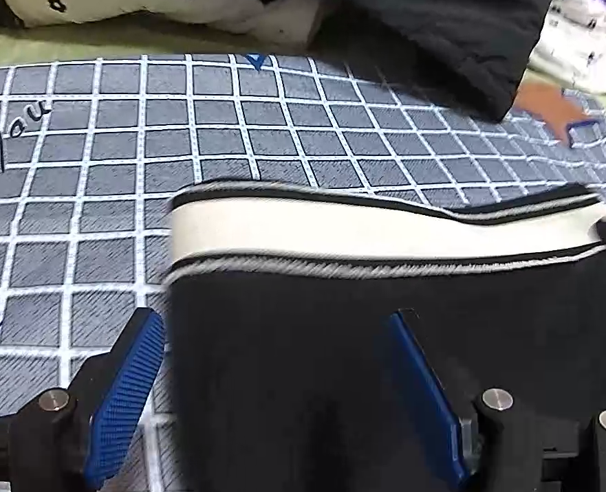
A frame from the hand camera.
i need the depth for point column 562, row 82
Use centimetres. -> ~65.6 centimetres
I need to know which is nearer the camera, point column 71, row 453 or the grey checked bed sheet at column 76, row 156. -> point column 71, row 453
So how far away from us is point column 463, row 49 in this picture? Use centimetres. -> ~38.6 centimetres
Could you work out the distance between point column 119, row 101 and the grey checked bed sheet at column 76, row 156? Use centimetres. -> ~7.0 centimetres
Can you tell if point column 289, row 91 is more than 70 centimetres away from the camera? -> no
